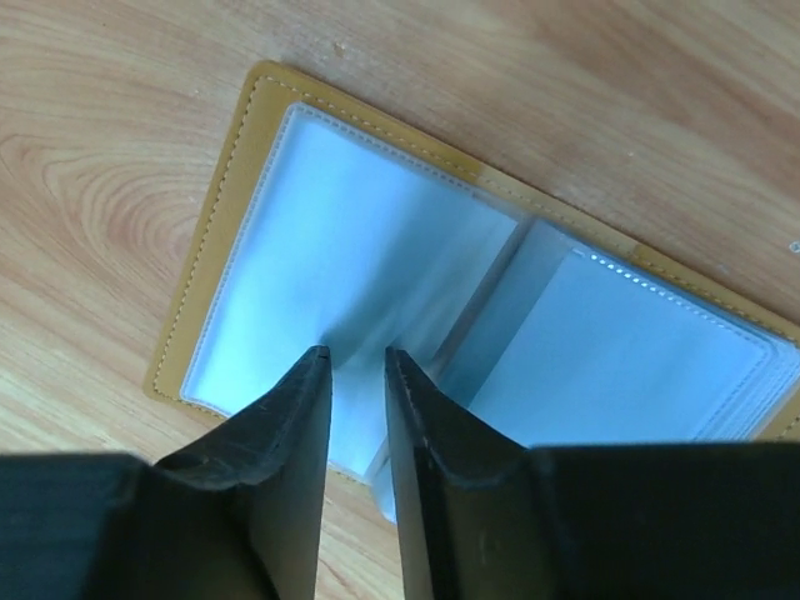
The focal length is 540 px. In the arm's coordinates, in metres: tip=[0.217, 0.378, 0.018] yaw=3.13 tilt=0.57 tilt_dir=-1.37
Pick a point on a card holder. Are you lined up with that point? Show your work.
Card holder: pixel (214, 226)
Spot straight below the gripper: (344, 354)
Gap right in the image ~ -0.035 m
Gap up in the image ~ 0.037 m
Image right, in the arm's axes = (cos(yaw), sin(yaw)) = (cos(3.13), sin(3.13)) = (-1.000, 0.012)
Image up, in the arm's axes = (-sin(yaw), cos(yaw)) = (-0.012, -1.000)
Move = gap right * image right + gap up * image up = -0.035 * (-1.000, 0.012) + 0.037 * (-0.012, -1.000) = (0.035, -0.037) m
Goal = tip + move = (0.217, 0.378) + (0.035, -0.037) = (0.252, 0.341) m
Distance to move = sqrt(0.035**2 + (-0.037)**2) = 0.051 m
Lined up (within 0.02 m)? 0.051 >= 0.02, so no
